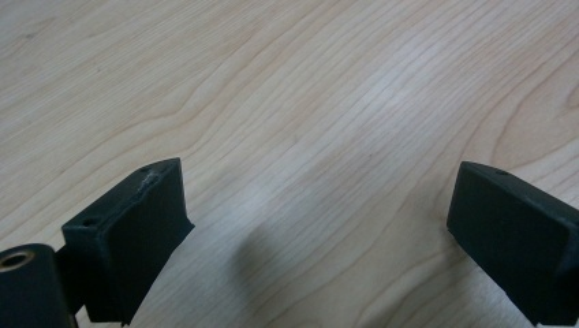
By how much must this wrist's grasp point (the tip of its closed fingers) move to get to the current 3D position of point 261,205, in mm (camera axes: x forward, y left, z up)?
(7, 21, -9)

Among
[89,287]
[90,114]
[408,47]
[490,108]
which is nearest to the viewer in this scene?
[89,287]

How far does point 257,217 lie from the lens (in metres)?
0.12

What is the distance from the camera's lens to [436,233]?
0.10 meters

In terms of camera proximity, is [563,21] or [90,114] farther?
[90,114]

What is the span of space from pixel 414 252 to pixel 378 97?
6.6 cm

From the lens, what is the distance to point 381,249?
0.338 ft

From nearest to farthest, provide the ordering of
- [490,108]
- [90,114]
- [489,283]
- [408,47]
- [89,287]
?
[89,287]
[489,283]
[490,108]
[408,47]
[90,114]

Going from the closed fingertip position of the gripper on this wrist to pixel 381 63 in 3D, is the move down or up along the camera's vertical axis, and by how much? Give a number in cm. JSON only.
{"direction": "up", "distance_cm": 5.5}

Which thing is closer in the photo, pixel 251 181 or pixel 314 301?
pixel 314 301

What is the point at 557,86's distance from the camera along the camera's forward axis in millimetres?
115

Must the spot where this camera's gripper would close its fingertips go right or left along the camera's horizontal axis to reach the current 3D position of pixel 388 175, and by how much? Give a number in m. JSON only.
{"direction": "right", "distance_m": 0.028}

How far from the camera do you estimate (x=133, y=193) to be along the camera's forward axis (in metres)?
0.07

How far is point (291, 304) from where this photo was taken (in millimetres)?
102

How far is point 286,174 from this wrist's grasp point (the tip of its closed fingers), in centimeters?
1.5

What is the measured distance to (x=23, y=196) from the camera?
150 millimetres

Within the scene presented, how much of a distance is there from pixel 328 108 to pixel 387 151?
0.03 meters

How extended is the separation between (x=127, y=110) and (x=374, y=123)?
0.428 feet

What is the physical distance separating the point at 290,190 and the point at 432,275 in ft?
0.19

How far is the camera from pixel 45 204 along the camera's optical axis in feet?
0.47

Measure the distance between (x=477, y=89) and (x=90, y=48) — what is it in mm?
228

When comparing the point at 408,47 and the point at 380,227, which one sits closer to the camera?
the point at 380,227

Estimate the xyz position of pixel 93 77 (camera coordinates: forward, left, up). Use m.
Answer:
(0.181, 0.121, 0.054)

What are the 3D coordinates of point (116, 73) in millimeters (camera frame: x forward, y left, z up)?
(178, 105, 55)

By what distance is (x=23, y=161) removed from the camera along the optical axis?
0.16 metres

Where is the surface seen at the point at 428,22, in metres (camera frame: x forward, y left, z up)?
(0.143, -0.067, 0.069)

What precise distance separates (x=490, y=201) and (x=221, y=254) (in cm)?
9.0
